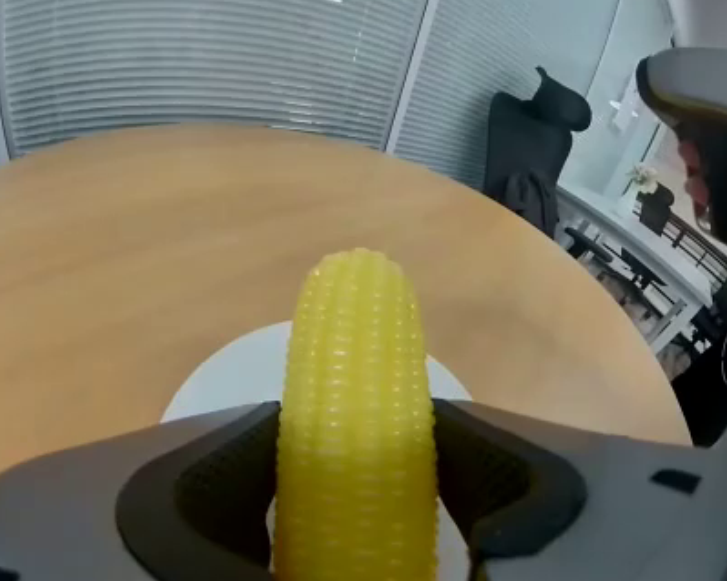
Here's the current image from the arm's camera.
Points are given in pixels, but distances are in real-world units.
Q: How long would a straight line from the spot at pixel column 132, row 385 to the spot at pixel column 438, row 288 be?
A: approximately 9.2 inches
Q: Find the distance between the spot at pixel column 485, row 235 and the spot at pixel column 115, row 419.
A: approximately 16.9 inches
Q: Can you tell how much farther the camera is from the spot at pixel column 438, row 288 than from the spot at pixel column 132, row 385?
A: approximately 5.3 inches
Q: Please give distance of the spot at pixel column 219, row 126 from the spot at pixel column 235, row 172.
A: approximately 12.3 inches
Q: Depth estimate for the spot at pixel column 485, row 235, please.
A: approximately 14.8 inches
Q: Which is closer to the camera if you compare the spot at pixel column 219, row 126 and the spot at pixel column 235, row 172?
A: the spot at pixel column 235, row 172
